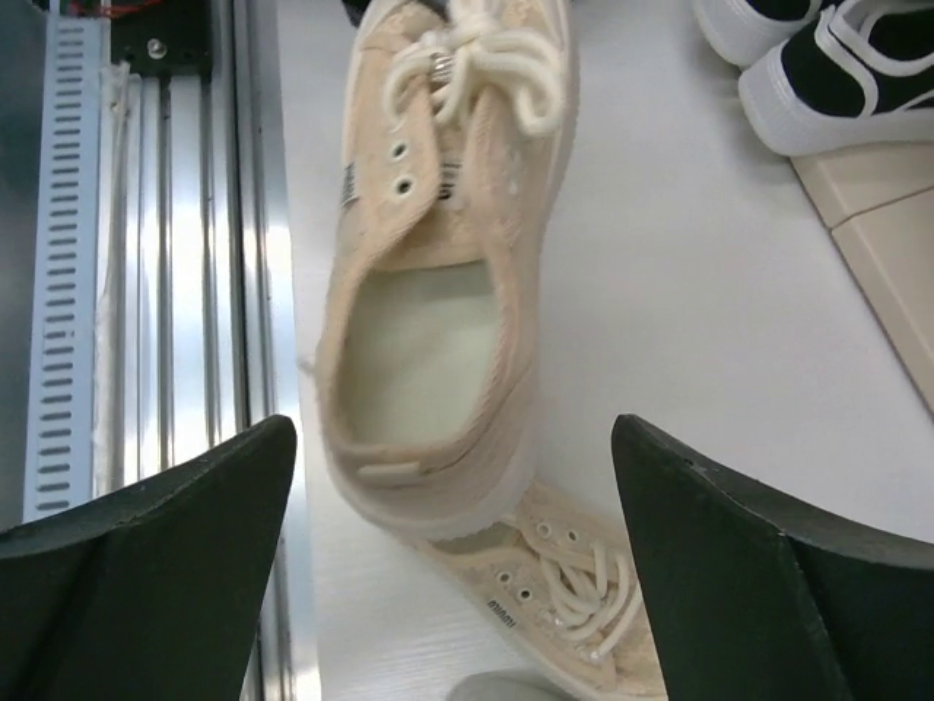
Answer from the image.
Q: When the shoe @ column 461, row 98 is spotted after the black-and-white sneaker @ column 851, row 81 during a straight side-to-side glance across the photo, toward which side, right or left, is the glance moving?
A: Left.
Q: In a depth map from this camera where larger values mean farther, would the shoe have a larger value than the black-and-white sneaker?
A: No.
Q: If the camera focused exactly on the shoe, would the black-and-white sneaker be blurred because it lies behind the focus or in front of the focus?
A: Behind the focus.
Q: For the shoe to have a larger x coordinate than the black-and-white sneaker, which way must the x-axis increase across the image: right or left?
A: Left.
